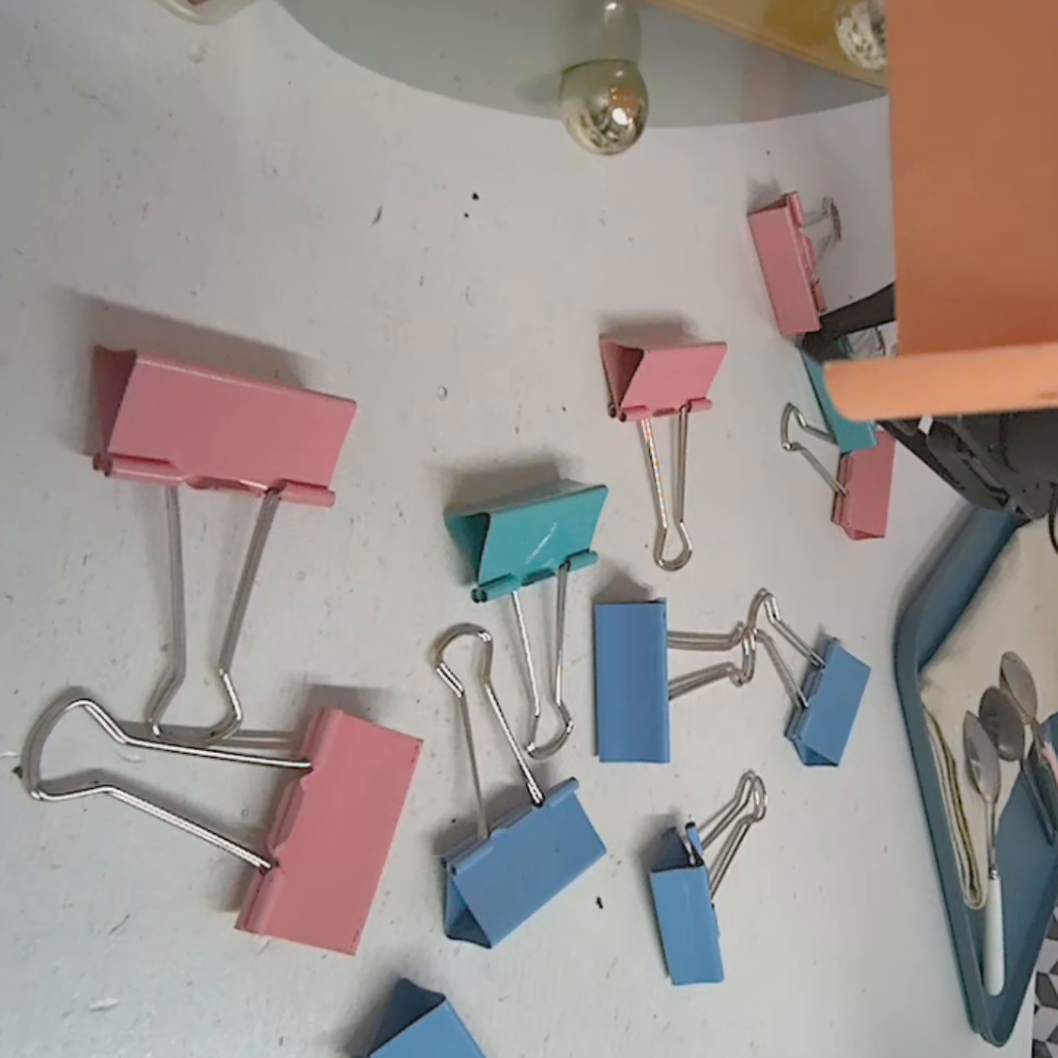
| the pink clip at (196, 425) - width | 1 inch. |
